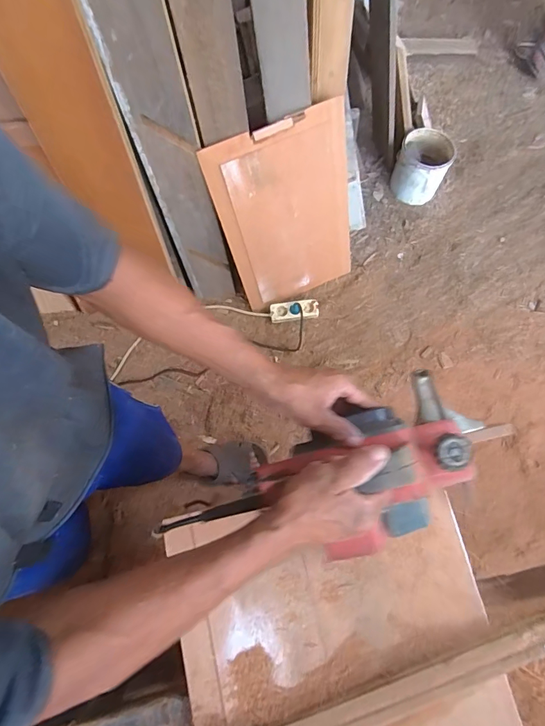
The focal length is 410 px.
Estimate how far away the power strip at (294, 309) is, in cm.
134.8
